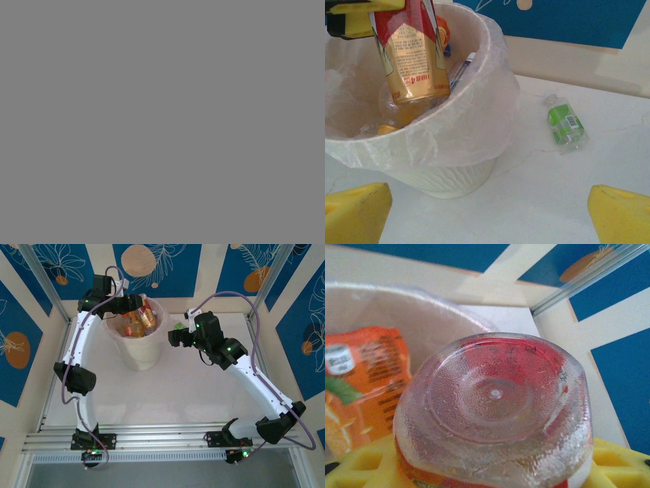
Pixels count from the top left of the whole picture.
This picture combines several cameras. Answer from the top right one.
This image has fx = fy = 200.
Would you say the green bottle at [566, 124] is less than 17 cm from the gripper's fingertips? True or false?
False
